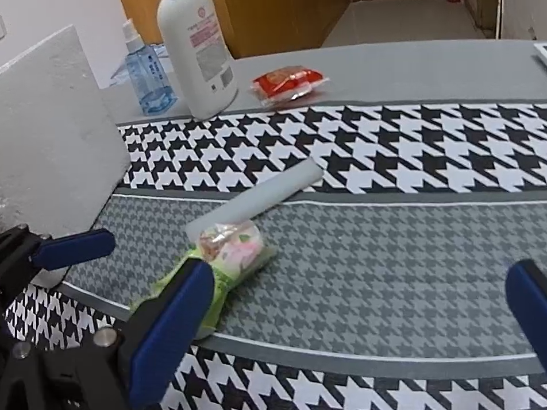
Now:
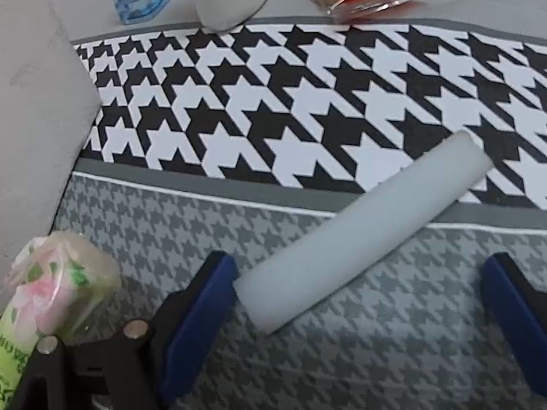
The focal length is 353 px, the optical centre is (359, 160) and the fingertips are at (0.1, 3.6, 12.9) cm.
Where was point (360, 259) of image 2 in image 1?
[242, 214]
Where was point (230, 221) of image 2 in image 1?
[192, 208]
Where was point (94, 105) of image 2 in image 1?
[126, 161]
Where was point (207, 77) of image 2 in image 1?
[193, 145]
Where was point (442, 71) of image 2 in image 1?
[319, 130]
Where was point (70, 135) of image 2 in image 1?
[112, 174]
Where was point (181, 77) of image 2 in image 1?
[178, 146]
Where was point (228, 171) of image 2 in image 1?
[196, 187]
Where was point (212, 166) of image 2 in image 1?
[188, 186]
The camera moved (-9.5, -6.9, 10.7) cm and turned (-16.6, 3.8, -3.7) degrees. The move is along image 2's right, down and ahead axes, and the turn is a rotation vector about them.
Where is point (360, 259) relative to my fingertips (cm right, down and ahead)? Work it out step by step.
Match in image 1: (242, 214)
Lens distortion: small
With the camera's turn undone = (242, 214) rotated by (16.6, -3.8, 3.7) degrees = (215, 102)
Shift in y = 102 - 259 = -157 px
Pixels from centre = 102 - 160 = -58 px
Depth = (focal length · move down - pixels from centre · move ahead) / shift = (353 · (-6.9) - (-58) · 10.7) / (-157) = (-2435.7 - (-620.6)) / (-157) = -1815.1 / (-157) = 11.6 cm
Right of the camera ≈ 0.0 cm
Down from the camera ≈ 3.4 cm
Offset = (right, down, depth) - fingertips = (0.0, 3.4, 11.6) - (0.1, 3.6, 12.9) = (-0.1, -0.2, -1.3) cm
Would closing now pinch that exact spot? yes
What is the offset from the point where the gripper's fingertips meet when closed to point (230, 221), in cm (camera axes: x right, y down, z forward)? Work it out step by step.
Match in image 1: (192, 208)
Lens distortion: large, but it mostly cancels out here
With the camera's turn undone = (192, 208) rotated by (16.6, -3.8, 3.7) degrees = (161, 93)
Shift in y = 93 - 221 = -128 px
Pixels from centre = 93 - 160 = -67 px
Depth = (focal length · move down - pixels from centre · move ahead) / shift = (353 · (-6.9) - (-67) · 10.7) / (-128) = (-2435.7 - (-716.9)) / (-128) = -1718.8 / (-128) = 13.4 cm
Right of the camera ≈ -5.2 cm
Down from the camera ≈ 2.5 cm
Offset = (right, down, depth) - fingertips = (-5.2, 2.5, 13.4) - (0.1, 3.6, 12.9) = (-5.3, -1.1, 0.5) cm
Would closing now pinch that exact spot? no
